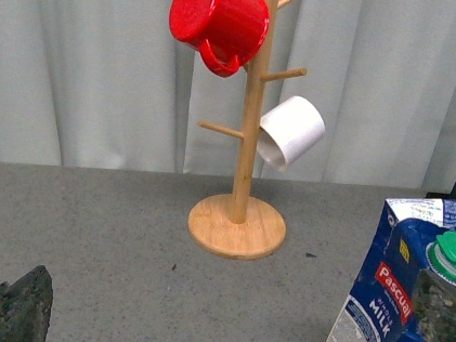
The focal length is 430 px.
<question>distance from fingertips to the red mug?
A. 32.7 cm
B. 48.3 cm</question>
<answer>A</answer>
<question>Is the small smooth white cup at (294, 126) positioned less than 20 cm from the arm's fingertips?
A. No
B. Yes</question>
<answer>A</answer>
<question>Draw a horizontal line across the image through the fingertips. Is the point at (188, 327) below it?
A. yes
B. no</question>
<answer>A</answer>
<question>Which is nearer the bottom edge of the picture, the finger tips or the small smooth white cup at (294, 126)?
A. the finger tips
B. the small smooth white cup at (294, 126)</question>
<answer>A</answer>
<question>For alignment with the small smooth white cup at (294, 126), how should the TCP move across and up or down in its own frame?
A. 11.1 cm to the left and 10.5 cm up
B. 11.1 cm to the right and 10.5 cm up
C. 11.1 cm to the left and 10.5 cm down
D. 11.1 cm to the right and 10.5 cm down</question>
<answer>D</answer>
